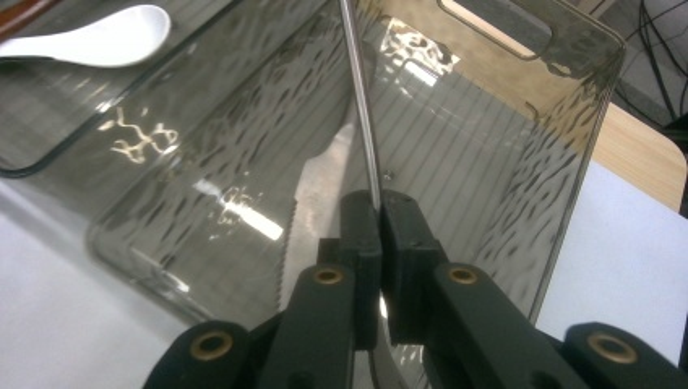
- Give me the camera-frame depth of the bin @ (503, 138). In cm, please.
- That's 26.1cm.
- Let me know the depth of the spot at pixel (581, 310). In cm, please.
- Close to 22.6cm.
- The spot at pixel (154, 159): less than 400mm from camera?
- Yes.
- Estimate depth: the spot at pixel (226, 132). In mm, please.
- Approximately 160mm.
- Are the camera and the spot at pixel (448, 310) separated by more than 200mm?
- No.
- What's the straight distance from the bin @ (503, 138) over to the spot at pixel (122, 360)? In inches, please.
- They're about 10.8in apart.
